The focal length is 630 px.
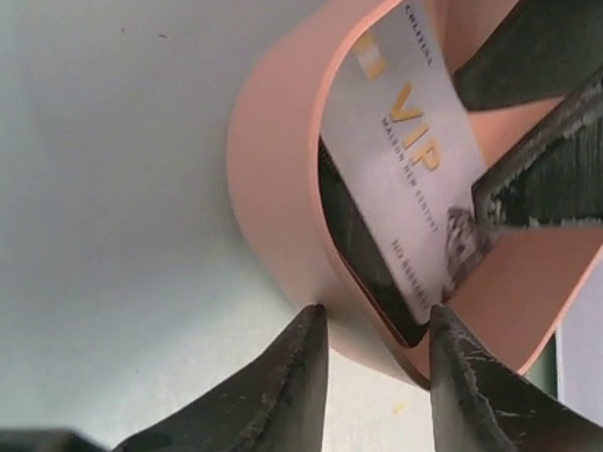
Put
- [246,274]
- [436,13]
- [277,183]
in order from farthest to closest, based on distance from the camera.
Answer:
1. [436,13]
2. [246,274]
3. [277,183]

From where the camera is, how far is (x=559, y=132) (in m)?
0.129

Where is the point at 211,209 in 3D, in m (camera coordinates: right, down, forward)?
(-0.021, -0.004, 0.157)

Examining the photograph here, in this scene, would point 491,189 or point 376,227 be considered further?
point 376,227

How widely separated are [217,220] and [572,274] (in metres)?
0.104

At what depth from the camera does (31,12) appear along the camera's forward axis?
0.133 metres

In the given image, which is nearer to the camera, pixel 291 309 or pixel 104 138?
pixel 104 138

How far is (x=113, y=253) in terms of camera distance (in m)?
0.145

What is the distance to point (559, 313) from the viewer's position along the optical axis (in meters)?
0.169

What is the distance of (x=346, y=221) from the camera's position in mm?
170

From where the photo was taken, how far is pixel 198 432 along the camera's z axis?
77 mm

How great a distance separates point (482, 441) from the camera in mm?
71

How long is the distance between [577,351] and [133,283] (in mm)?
170

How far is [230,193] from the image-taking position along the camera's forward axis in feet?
0.500

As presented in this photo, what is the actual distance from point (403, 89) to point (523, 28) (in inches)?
1.52

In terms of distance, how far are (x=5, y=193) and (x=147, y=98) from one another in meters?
0.036

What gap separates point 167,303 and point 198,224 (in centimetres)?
2.0

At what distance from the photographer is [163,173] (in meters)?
0.150

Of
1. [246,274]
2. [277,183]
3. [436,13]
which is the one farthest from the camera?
[436,13]

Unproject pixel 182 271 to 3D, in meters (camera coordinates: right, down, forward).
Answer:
(-0.028, 0.011, 0.154)

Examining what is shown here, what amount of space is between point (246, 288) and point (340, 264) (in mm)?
44

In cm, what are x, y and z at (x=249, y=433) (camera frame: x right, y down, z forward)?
(-0.6, 2.5, 7.6)

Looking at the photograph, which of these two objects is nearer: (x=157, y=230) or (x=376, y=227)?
(x=157, y=230)
